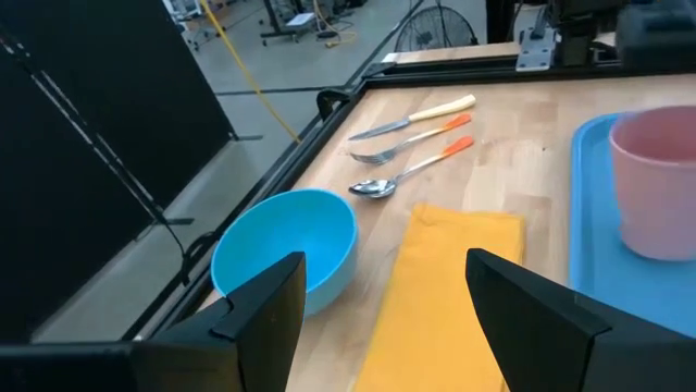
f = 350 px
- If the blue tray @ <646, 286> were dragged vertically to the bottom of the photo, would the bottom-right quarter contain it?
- yes
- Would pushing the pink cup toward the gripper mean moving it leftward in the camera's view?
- yes
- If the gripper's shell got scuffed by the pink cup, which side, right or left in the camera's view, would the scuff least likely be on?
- left
